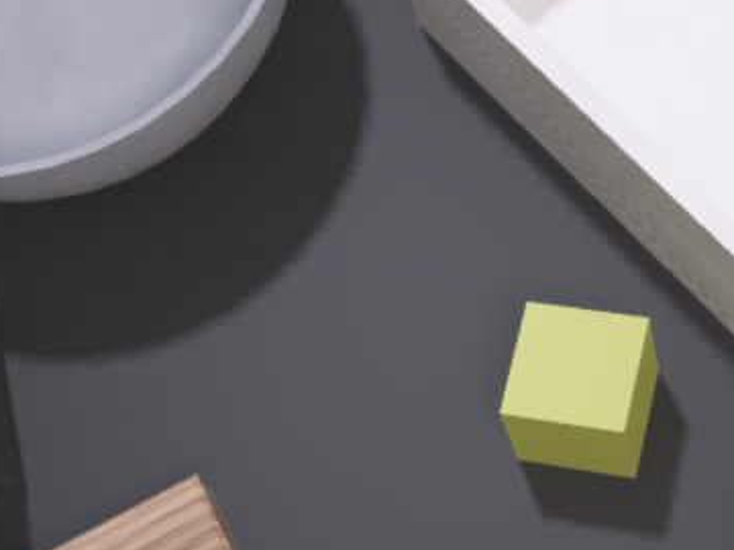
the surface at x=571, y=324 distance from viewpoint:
46.0 cm
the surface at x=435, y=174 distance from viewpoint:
52.5 cm
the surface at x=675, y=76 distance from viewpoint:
51.9 cm
